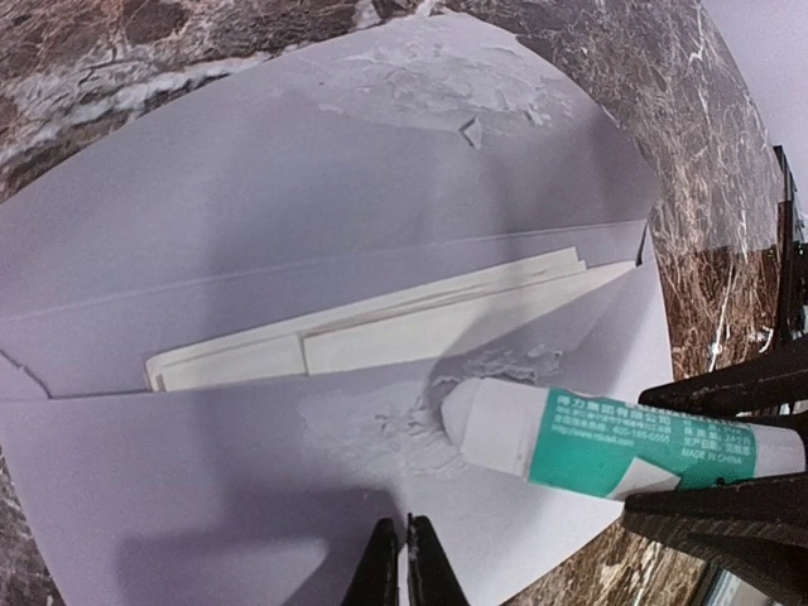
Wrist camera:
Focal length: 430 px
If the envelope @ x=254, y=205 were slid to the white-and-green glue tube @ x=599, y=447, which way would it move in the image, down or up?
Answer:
Down
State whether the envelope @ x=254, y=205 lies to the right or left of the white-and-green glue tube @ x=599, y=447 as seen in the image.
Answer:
Left
